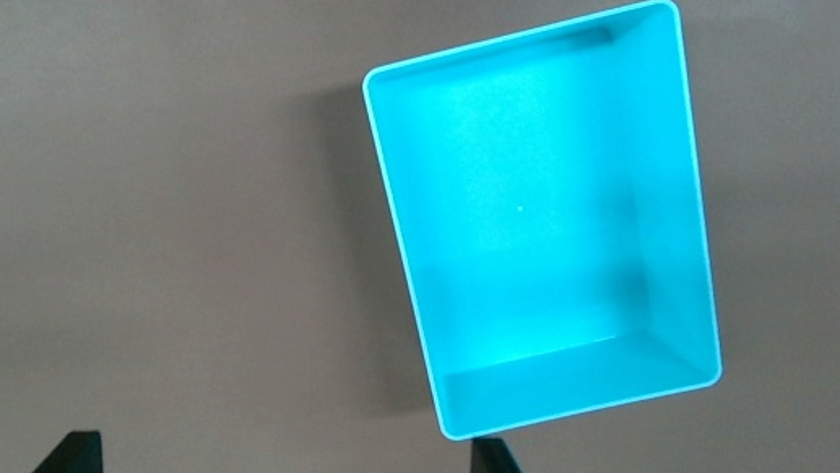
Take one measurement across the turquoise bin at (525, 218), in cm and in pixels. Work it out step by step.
Physical size ≈ 25.6 cm
Edges: (402, 255), (700, 189)
Size in pixels = √((700 - 402)² + (255 - 189)²) = 305 px
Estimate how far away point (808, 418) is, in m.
0.633
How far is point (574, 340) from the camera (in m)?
0.617
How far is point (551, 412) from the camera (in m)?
0.534
